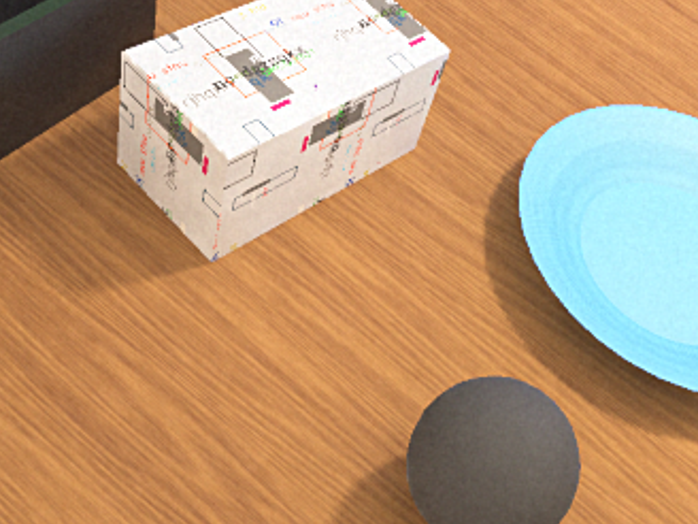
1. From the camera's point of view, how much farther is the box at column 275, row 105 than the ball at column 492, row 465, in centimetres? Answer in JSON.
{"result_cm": 7.1}
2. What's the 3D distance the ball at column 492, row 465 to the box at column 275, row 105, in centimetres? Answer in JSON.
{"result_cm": 17.4}
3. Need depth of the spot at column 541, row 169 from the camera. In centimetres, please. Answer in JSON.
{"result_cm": 50.5}
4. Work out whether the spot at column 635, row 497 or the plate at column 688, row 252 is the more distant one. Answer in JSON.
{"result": "plate at column 688, row 252"}
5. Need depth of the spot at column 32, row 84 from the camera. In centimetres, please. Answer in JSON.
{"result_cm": 45.2}
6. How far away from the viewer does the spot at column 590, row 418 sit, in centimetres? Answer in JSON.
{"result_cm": 44.5}
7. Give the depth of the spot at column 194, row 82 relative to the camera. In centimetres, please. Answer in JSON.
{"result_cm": 42.2}
